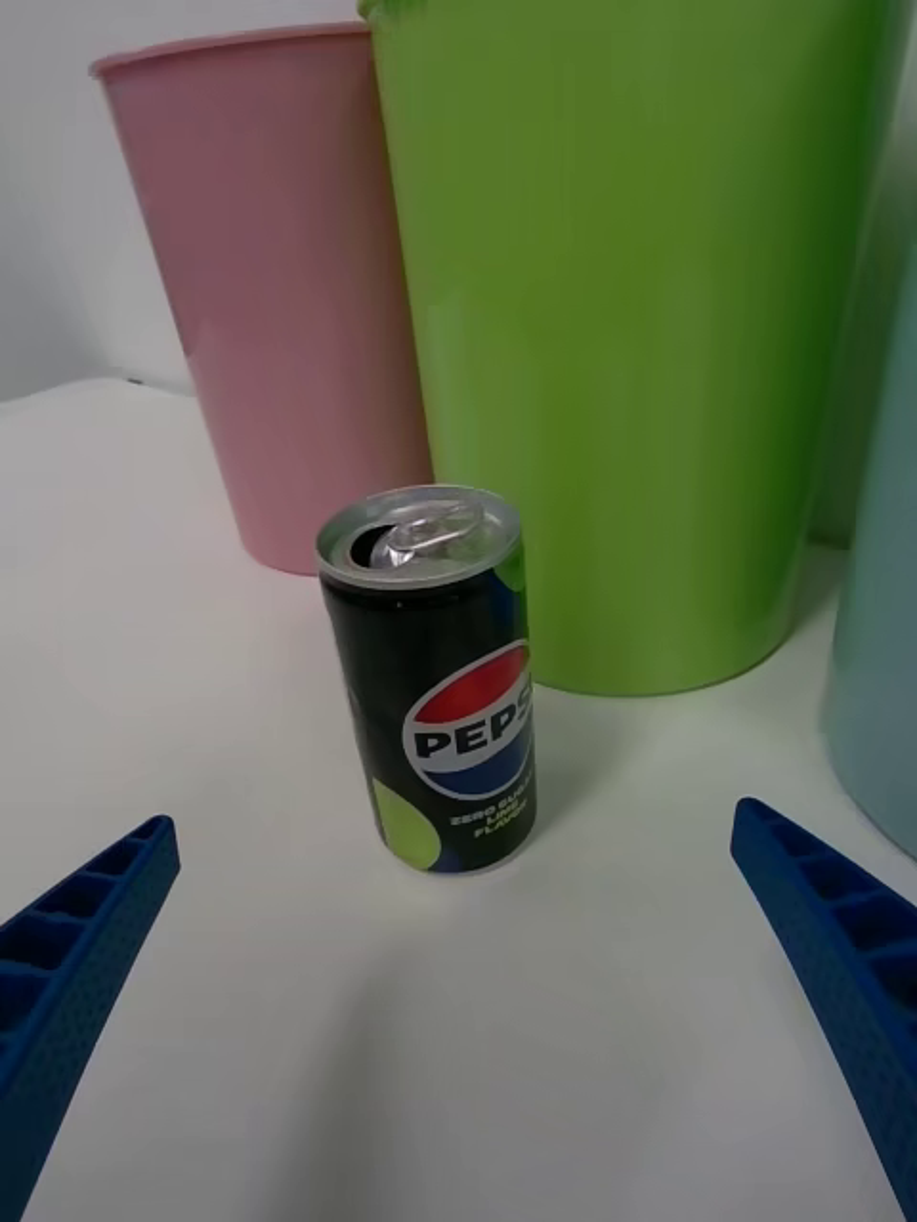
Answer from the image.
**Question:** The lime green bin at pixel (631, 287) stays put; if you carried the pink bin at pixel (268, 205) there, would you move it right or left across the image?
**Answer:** Right

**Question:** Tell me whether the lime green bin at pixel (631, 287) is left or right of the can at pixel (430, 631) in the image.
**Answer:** Right

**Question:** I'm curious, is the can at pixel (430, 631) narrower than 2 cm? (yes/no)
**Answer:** No

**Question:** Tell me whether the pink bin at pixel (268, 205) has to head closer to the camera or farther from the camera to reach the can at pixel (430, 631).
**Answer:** Closer

